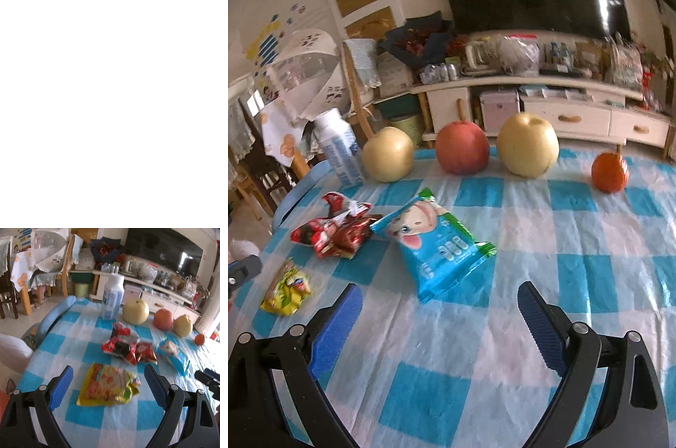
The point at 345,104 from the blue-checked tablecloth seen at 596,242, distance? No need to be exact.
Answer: 1.42 meters.
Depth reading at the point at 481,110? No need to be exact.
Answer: 1.07 meters.
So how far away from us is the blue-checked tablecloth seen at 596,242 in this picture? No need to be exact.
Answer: 0.17 meters.
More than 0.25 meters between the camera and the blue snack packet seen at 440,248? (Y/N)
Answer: N.
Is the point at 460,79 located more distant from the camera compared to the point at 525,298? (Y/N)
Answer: Y.
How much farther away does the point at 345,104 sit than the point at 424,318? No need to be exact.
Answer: 0.90 meters.
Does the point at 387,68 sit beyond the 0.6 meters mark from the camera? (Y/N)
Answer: Y.
